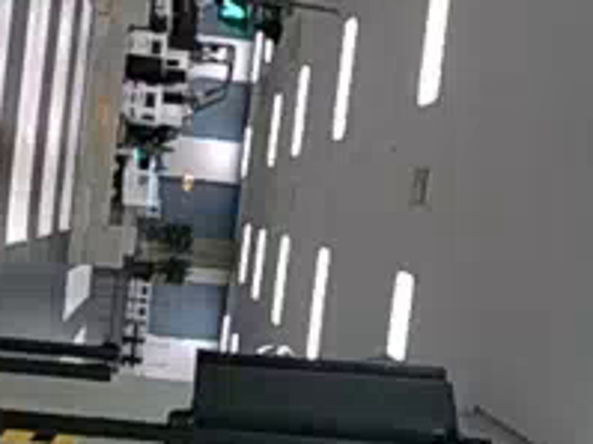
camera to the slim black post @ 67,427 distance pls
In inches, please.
Roughly 59.8 in

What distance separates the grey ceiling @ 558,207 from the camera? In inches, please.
Roughly 115.9 in

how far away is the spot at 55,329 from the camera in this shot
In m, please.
Roughly 5.550 m

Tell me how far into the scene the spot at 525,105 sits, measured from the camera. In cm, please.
Roughly 330.8 cm

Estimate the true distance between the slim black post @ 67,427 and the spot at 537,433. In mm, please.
Roughly 2120 mm

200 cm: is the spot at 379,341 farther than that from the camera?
Yep

